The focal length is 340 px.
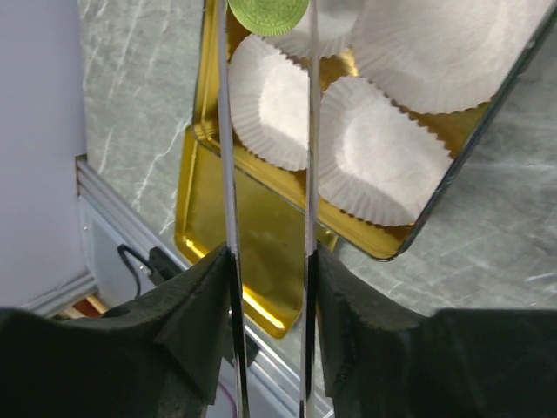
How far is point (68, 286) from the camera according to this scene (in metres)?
0.663

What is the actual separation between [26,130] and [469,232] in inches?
20.15

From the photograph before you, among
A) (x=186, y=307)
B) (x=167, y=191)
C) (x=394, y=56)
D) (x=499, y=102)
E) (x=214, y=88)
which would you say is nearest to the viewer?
(x=186, y=307)

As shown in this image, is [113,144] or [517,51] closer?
[517,51]

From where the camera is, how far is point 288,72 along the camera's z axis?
23.6cm

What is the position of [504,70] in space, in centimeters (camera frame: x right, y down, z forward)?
(10.0, -6.3, 15.5)

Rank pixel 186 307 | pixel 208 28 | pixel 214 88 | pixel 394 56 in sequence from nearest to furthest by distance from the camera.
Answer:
pixel 186 307
pixel 394 56
pixel 208 28
pixel 214 88

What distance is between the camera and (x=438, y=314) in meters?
0.035

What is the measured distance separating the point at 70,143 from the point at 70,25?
0.168 meters

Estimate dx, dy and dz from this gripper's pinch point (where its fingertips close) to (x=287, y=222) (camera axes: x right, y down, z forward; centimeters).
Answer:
(0.8, -0.5, 15.4)

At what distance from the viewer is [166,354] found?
0.228 ft

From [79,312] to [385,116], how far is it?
74.3cm

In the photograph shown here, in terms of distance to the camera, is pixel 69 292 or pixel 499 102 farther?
pixel 69 292

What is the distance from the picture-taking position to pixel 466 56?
0.169 m

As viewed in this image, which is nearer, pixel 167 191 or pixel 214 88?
pixel 214 88

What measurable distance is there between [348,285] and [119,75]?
38.2 centimetres

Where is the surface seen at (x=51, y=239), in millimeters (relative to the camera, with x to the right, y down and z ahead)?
(-397, 56, 576)

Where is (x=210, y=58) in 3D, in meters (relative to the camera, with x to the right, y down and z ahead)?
(-0.050, -0.099, 0.226)

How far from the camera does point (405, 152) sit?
20.9 centimetres

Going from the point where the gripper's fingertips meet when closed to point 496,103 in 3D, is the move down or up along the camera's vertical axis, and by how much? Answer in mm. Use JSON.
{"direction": "up", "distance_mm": 61}

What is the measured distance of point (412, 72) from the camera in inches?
7.20

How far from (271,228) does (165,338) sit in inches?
9.86

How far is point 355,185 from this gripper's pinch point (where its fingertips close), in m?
0.106

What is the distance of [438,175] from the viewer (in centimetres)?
19.6

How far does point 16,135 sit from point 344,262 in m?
0.436

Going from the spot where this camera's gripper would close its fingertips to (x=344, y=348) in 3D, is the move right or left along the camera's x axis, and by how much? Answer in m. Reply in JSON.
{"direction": "right", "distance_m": 0.018}

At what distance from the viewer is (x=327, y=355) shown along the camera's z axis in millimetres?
101
